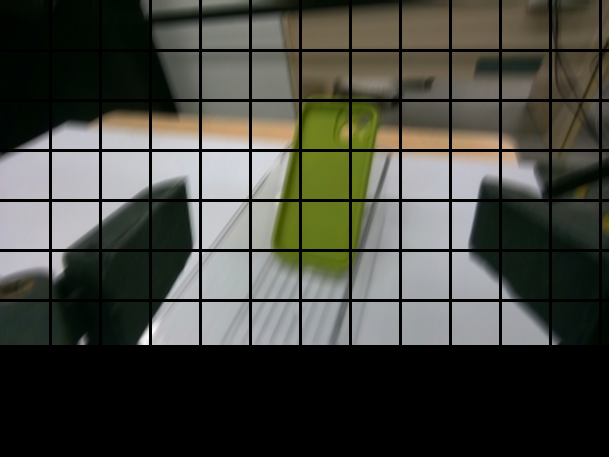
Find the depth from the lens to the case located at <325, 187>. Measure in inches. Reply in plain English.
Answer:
The camera is 11.2 inches from the case located at <325, 187>.
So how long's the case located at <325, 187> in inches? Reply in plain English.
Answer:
close to 6.1 inches
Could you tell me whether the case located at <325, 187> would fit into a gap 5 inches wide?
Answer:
yes
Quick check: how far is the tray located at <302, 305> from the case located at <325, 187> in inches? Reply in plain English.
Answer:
Roughly 4.0 inches in a straight line.
